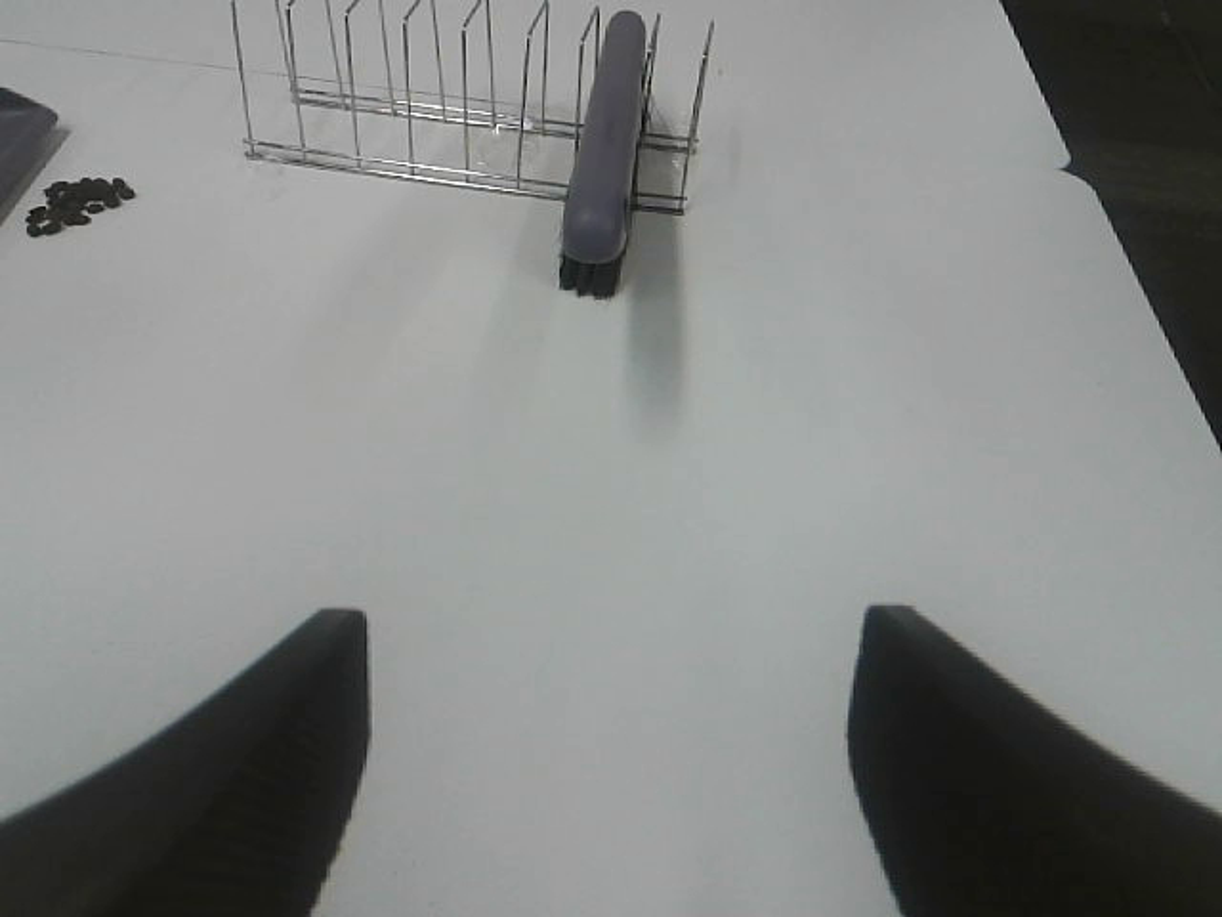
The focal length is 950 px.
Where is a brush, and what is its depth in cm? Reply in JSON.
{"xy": [606, 146], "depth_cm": 47.6}
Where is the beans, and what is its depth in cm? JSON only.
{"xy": [75, 197], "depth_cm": 59.7}
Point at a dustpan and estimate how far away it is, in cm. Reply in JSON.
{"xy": [18, 125], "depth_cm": 63.2}
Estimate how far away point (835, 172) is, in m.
0.695
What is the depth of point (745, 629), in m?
0.423
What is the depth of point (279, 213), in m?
0.607
